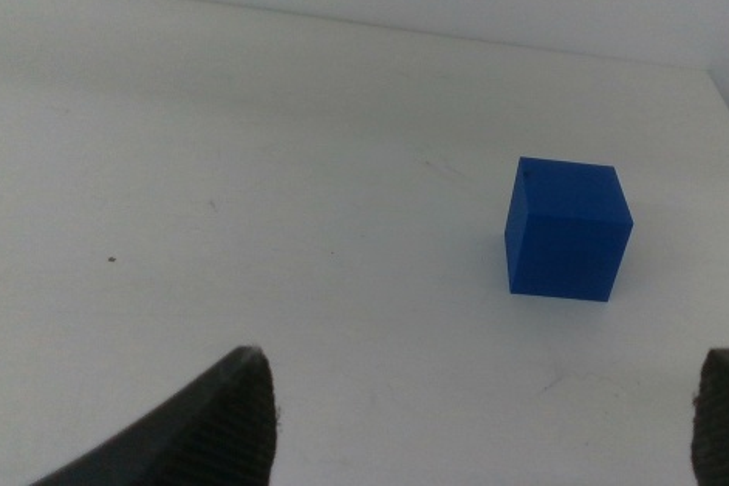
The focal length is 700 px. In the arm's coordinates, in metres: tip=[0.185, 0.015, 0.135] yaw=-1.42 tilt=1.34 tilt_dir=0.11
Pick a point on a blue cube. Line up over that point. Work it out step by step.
Blue cube: at (570, 223)
Where the gripper would land: below the image
Offset right in the image ~ 0.062 m
Offset up in the image ~ 0.189 m
Image right, in the arm's axes = (cos(yaw), sin(yaw)) = (cos(-1.42), sin(-1.42)) = (0.150, -0.989)
Image up, in the arm's axes = (-sin(yaw), cos(yaw)) = (0.989, 0.150)
Move = offset right * image right + offset up * image up = 0.062 * (0.150, -0.989) + 0.189 * (0.989, 0.150) = (0.196, -0.033) m
New position = tip + move = (0.185, 0.015) + (0.196, -0.033) = (0.381, -0.018) m
Length of the move = sqrt(0.196**2 + (-0.033)**2) = 0.199 m
Lined up already (within 0.02 m)? 0.199 >= 0.02, so no
